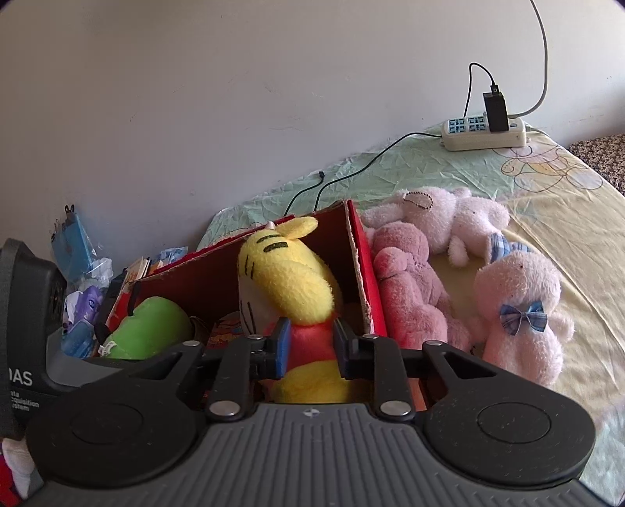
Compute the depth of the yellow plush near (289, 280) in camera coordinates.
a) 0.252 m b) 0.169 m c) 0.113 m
b)

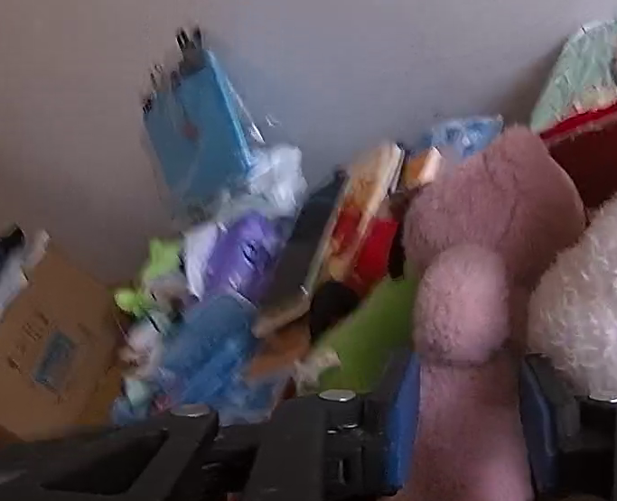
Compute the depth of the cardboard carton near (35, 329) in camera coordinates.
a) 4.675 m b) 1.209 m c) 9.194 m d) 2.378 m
b)

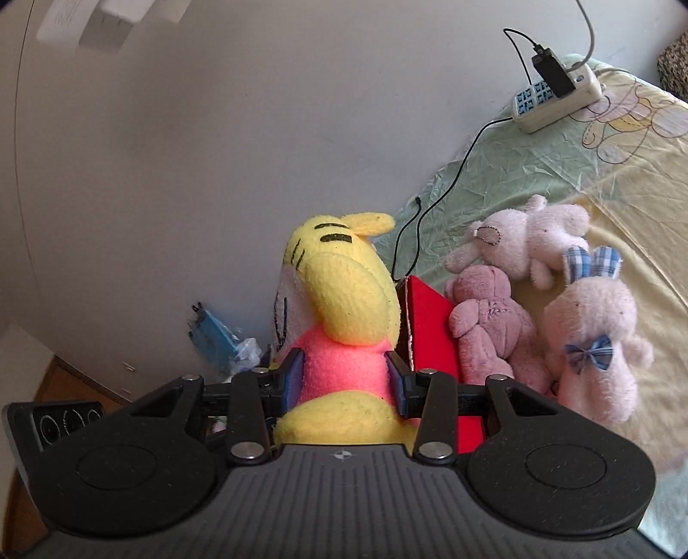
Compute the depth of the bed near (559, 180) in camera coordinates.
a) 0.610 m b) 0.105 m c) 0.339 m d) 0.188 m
c)

